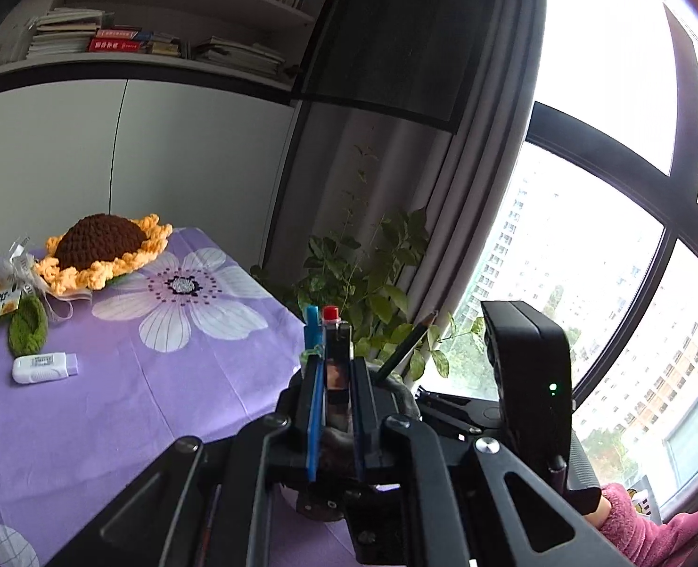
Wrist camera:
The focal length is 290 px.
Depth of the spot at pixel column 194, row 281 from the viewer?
The depth is 0.367 m.
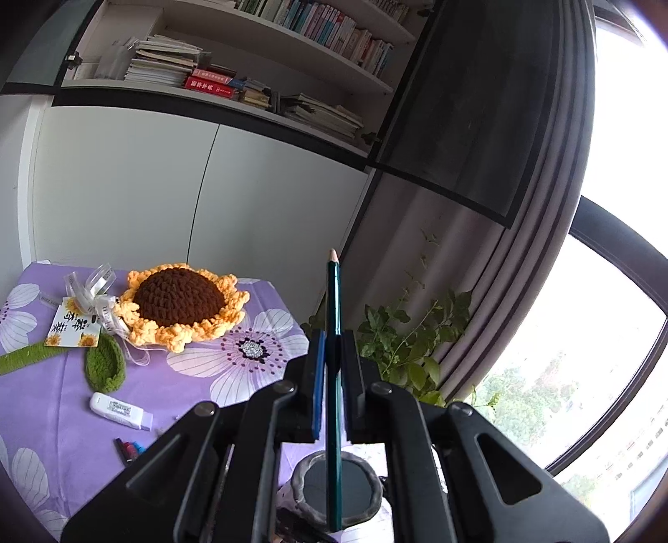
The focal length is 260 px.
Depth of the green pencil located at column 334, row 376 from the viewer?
The depth is 0.110 m.
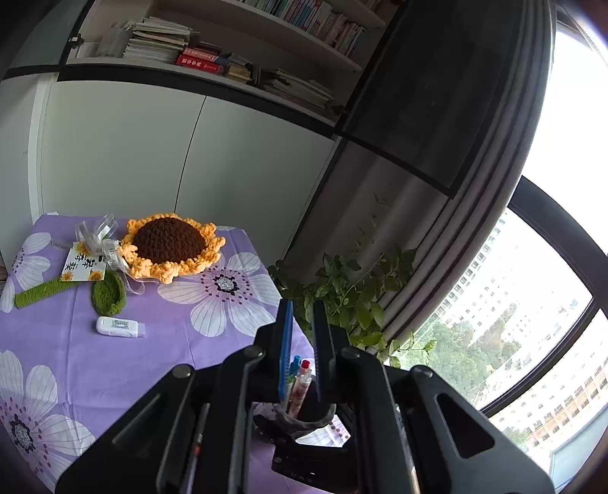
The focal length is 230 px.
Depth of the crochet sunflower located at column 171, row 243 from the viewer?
The depth is 0.343 m.
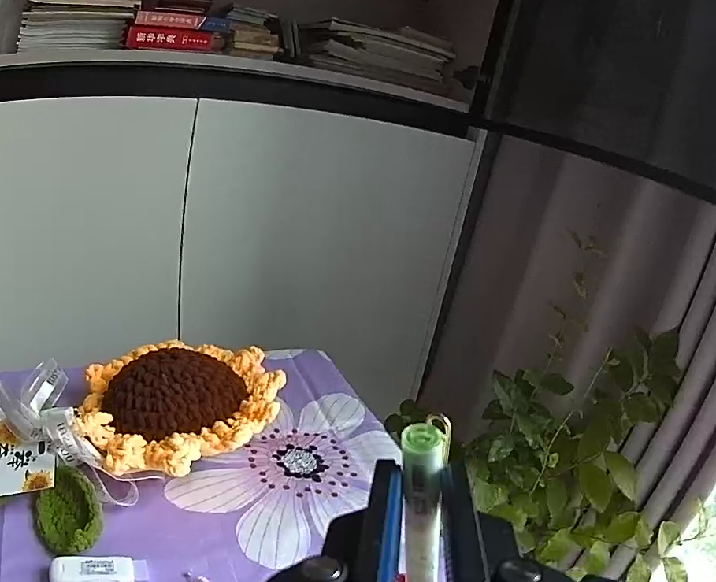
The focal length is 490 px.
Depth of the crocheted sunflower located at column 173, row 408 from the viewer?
The depth is 0.379 m.
